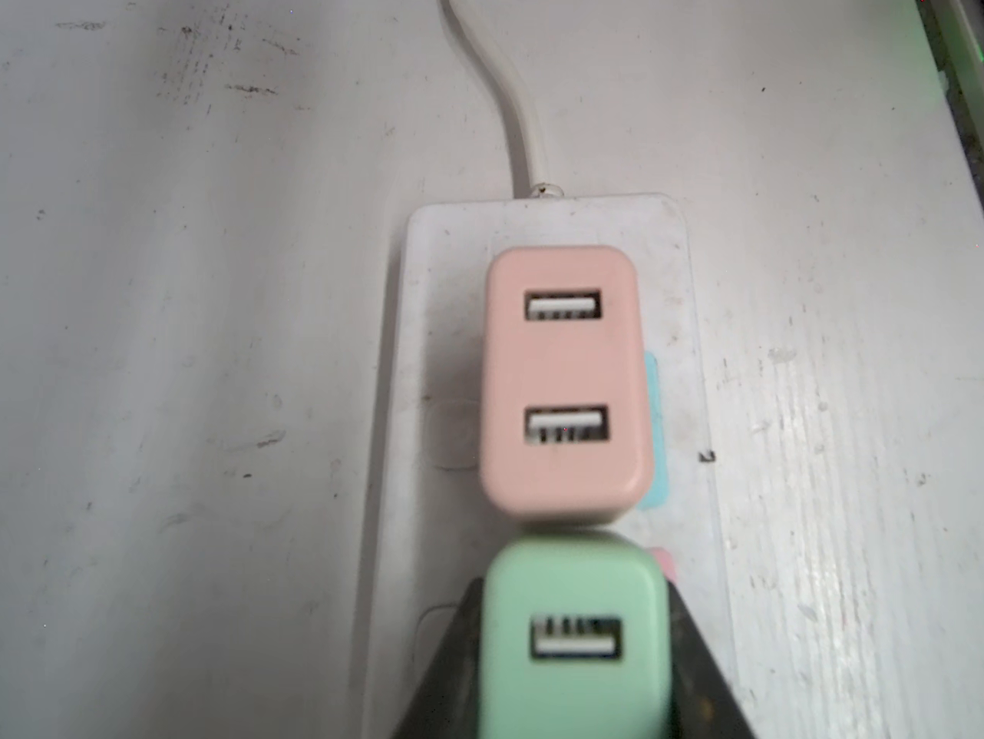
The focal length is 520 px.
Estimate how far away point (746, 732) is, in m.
0.062
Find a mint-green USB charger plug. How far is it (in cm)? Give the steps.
Pixel: (576, 608)
Edge pixels: (480, 655), (669, 655)
Span in pixels = 669 - 480 = 189 px
Physical span ≈ 2.5 cm
Depth = focal length · physical span / span in pixels = 520 · 2.5 / 189 = 6.9 cm
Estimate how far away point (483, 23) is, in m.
0.203
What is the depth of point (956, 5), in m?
0.199
